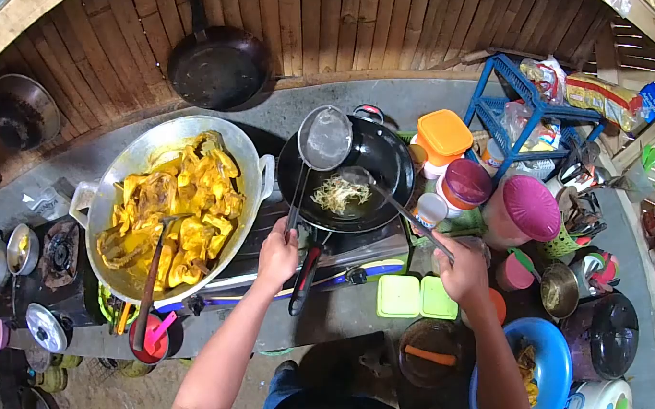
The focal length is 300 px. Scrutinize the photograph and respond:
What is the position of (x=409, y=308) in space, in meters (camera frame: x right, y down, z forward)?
(0.204, 0.258, 0.683)

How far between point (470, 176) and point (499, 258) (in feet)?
0.875

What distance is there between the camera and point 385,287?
728 mm

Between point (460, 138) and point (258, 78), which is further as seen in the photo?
point (460, 138)

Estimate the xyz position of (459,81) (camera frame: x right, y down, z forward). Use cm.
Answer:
(40.3, -39.0, 79.6)

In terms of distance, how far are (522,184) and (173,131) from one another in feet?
3.224

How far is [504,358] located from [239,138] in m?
0.676

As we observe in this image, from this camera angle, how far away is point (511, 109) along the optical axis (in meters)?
0.728

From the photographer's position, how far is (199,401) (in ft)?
0.939

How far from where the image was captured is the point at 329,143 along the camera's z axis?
0.670 m

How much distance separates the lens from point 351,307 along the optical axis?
76.4 centimetres

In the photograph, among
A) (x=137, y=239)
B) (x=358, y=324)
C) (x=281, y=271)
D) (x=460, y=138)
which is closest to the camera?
(x=281, y=271)

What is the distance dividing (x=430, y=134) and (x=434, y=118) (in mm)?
59

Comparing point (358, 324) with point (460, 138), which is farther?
point (460, 138)

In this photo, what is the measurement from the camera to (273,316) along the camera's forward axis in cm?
77.1

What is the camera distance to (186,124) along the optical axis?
0.703 m

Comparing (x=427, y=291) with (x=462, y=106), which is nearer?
(x=427, y=291)

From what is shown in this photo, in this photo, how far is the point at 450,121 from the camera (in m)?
0.821

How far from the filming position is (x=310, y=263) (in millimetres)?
562

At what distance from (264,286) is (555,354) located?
0.848 metres

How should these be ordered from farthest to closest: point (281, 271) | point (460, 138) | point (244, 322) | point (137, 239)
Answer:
point (460, 138)
point (137, 239)
point (281, 271)
point (244, 322)

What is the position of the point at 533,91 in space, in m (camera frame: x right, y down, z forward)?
(0.495, -0.291, 0.555)

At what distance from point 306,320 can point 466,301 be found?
1.576ft
